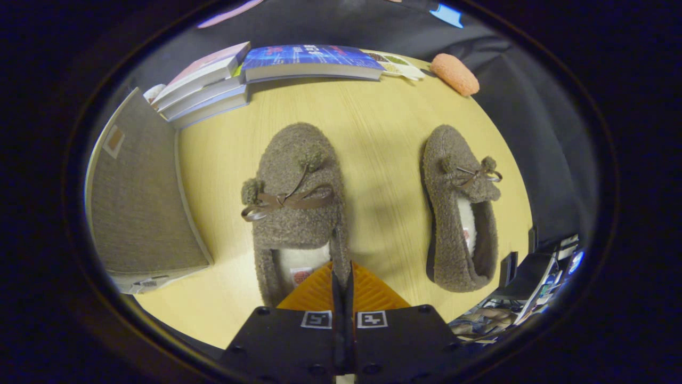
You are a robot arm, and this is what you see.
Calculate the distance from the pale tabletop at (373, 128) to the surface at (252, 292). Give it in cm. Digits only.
28.3
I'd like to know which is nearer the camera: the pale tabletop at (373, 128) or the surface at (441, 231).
surface at (441, 231)
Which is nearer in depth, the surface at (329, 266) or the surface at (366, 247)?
surface at (329, 266)
